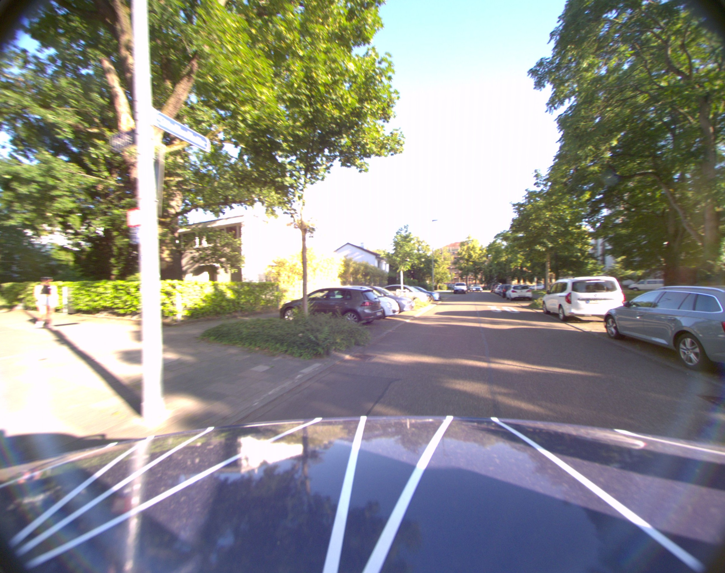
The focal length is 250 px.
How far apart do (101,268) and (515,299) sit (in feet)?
111

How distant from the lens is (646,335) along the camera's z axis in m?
5.72

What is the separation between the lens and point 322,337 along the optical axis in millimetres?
6008

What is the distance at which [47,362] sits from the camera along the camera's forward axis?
5.46 m

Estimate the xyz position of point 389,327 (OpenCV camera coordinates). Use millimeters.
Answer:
(1006, 1472, 9949)

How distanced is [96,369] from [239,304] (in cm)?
617

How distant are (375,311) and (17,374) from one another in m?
8.33

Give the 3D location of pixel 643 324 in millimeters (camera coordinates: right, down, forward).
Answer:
(6347, 807, 5787)

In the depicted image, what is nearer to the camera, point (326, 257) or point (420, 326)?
point (420, 326)

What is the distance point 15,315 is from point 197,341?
645 inches

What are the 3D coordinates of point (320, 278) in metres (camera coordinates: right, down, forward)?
(-2.95, -0.72, 17.44)

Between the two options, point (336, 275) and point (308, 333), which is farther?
point (336, 275)

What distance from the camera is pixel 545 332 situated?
8.59 m

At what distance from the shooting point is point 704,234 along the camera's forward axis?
15.3m

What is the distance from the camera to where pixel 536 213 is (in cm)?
1466

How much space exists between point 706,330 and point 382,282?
82.2 feet

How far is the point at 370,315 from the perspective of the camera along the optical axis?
8934mm

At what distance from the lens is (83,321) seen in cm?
1080

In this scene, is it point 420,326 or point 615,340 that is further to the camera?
point 420,326

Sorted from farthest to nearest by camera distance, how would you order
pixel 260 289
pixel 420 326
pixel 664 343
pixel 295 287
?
pixel 295 287 → pixel 260 289 → pixel 420 326 → pixel 664 343

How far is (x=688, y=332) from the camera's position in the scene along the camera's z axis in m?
4.52

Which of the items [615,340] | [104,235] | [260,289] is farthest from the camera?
[104,235]

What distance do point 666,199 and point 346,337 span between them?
26226 millimetres
